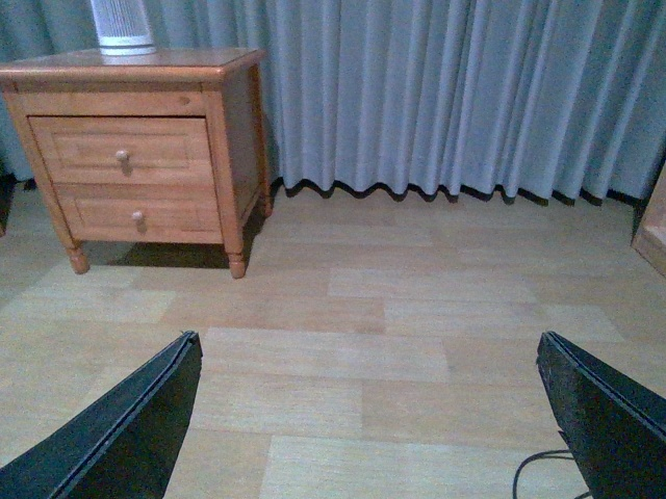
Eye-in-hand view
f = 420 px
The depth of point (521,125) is 1.28 m.
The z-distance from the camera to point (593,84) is 1.19 m.
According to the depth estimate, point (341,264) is 1.11 m from the camera.
